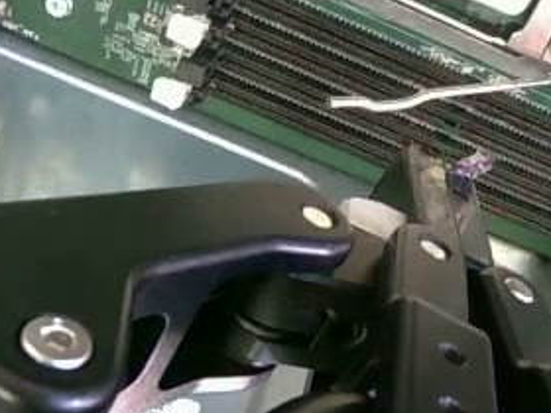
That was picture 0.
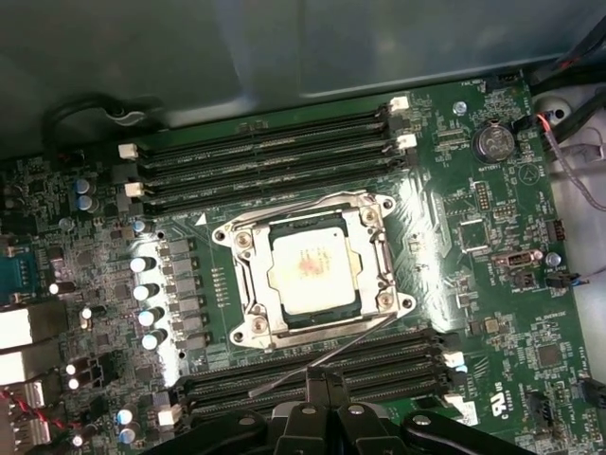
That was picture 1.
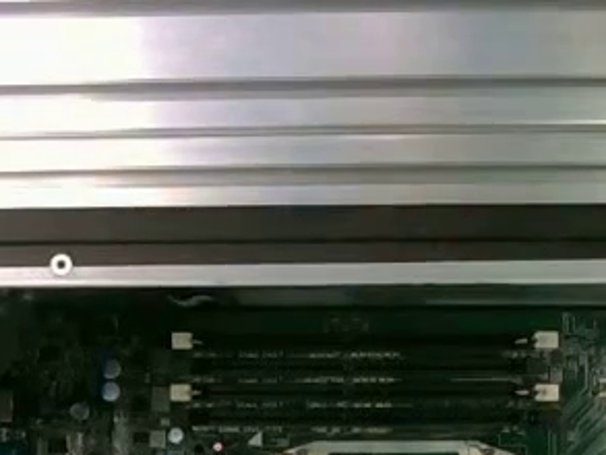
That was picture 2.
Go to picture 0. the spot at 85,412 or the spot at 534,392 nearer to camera It looks like the spot at 85,412 is nearer.
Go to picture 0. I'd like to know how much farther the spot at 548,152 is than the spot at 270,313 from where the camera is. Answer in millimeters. The gap is 114 mm.
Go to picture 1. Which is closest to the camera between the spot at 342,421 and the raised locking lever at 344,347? Pretty sure it's the spot at 342,421.
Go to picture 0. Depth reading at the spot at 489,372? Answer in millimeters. Looks like 90 mm.
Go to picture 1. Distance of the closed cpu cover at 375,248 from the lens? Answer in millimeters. Maybe 202 mm.
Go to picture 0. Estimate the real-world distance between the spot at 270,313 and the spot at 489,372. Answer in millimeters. ~32 mm
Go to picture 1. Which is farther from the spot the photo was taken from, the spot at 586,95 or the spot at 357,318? The spot at 586,95 is farther.
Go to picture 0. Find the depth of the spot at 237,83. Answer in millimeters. About 232 mm.
